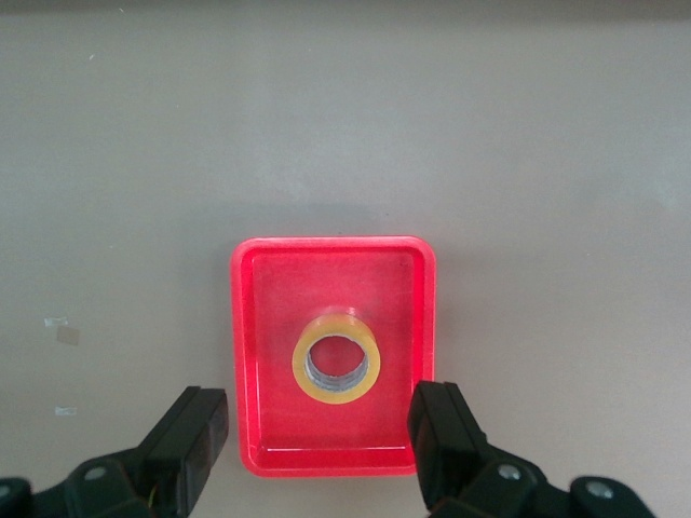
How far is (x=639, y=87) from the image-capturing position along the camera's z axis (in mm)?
541

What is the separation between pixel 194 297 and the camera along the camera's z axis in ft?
1.875

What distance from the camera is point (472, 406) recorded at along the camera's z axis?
593 mm

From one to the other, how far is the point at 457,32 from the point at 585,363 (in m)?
0.482

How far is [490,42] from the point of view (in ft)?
1.748

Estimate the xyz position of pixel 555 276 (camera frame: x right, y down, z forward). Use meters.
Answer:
(0.284, 0.022, 0.570)

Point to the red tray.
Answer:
(246,356)

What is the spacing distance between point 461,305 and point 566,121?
11.02 inches

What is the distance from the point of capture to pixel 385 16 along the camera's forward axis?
528 mm

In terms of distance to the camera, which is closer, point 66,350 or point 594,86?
point 594,86

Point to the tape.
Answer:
[336,360]

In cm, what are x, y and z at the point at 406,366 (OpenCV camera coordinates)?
(8.2, 14.8, 58.6)

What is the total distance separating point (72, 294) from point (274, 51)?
426 millimetres

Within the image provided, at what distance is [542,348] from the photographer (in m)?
0.583

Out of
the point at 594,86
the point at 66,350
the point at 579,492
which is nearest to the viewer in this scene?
the point at 579,492

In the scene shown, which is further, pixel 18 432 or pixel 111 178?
pixel 18 432

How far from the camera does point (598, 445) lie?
1.975ft

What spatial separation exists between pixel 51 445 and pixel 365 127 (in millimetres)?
632

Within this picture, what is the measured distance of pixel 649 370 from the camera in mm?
588
